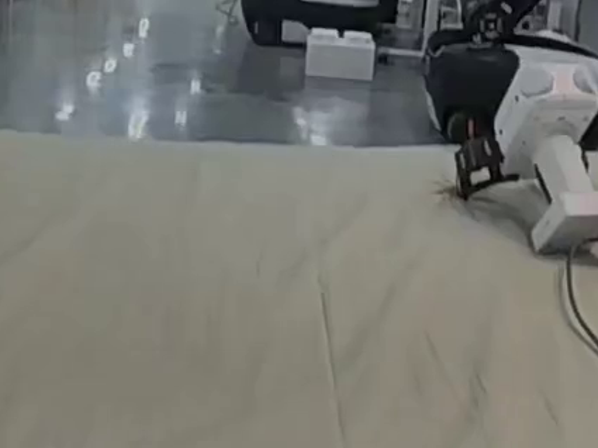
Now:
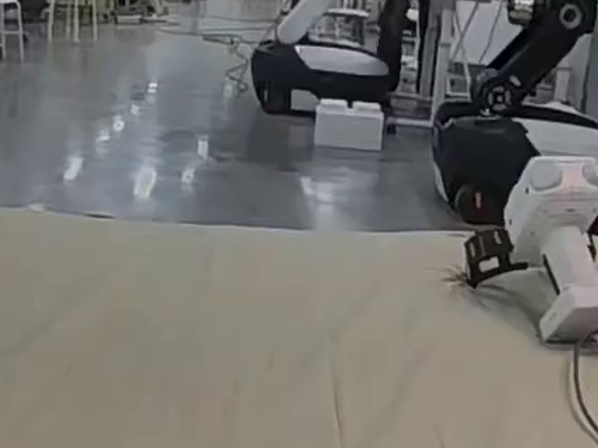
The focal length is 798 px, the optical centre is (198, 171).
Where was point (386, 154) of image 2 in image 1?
[378, 84]
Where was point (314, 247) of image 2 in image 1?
[301, 160]
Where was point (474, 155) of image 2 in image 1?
[466, 81]
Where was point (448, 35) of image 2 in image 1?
out of view
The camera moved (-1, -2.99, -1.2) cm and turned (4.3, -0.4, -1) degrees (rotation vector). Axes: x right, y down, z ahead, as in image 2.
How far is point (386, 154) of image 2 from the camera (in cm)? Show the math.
Match in image 1: (378, 84)
Lens distortion: small
Corrected for the turn = (378, 84) rotated by (-4.3, 0.4, 1) degrees = (384, 147)
Disparity in y = 147 − 154 = -7 px, too small to triangulate
Estimated depth ≈ 344.0 cm
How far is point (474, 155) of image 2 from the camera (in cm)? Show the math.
Match in image 1: (466, 81)
Lens distortion: too large to triangulate
Estimated depth ≈ 254.9 cm
